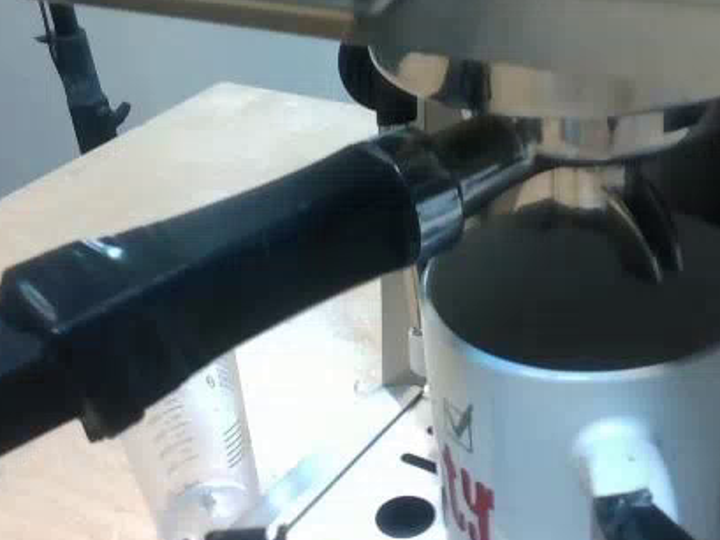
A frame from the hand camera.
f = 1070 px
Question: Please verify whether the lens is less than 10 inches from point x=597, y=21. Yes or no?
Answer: yes

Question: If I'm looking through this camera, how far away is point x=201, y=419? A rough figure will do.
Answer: 37 centimetres

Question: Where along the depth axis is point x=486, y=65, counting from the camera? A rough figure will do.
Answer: 19 centimetres

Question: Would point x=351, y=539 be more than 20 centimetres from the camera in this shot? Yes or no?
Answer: yes

